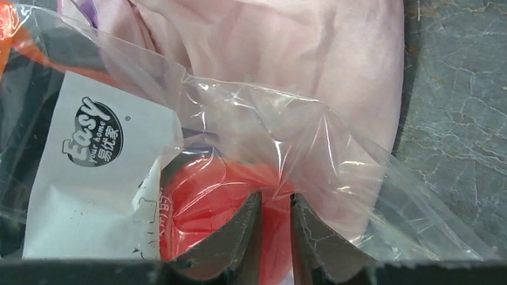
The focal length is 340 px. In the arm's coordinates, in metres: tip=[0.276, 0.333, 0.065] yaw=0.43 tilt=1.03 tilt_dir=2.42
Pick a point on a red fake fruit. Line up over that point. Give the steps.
Red fake fruit: at (210, 188)
Where the gripper would land: (310, 191)
Error right in the picture ≈ -0.029 m
Error up in the picture ≈ 0.003 m
Picture right, in the arm's axes = (cos(yaw), sin(yaw)) = (cos(0.43), sin(0.43)) = (0.909, 0.417)
Picture up, in the arm's axes = (-sin(yaw), cos(yaw)) = (-0.417, 0.909)
Move = error right · picture right + error up · picture up = -0.029 · (0.909, 0.417) + 0.003 · (-0.417, 0.909) = (-0.028, -0.009) m
New position = tip + move = (0.276, 0.333) + (-0.028, -0.009) = (0.248, 0.324) m
Distance to move = √((-0.028)² + (-0.009)²) = 0.029 m
Lined up already (within 0.02 m)? 0.029 ≥ 0.02, so no
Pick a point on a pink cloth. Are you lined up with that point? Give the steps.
Pink cloth: at (303, 22)
Where the gripper would land: (310, 191)
Error right in the picture ≈ 0.004 m
Error up in the picture ≈ 0.083 m
Picture right, in the arm's axes = (cos(yaw), sin(yaw)) = (cos(0.43), sin(0.43)) = (0.909, 0.417)
Picture up, in the arm's axes = (-sin(yaw), cos(yaw)) = (-0.417, 0.909)
Move = error right · picture right + error up · picture up = 0.004 · (0.909, 0.417) + 0.083 · (-0.417, 0.909) = (-0.031, 0.077) m
New position = tip + move = (0.276, 0.333) + (-0.031, 0.077) = (0.245, 0.410) m
Distance to move = √((-0.031)² + 0.077²) = 0.083 m
Lined up (within 0.02 m)? 0.083 ≥ 0.02, so no
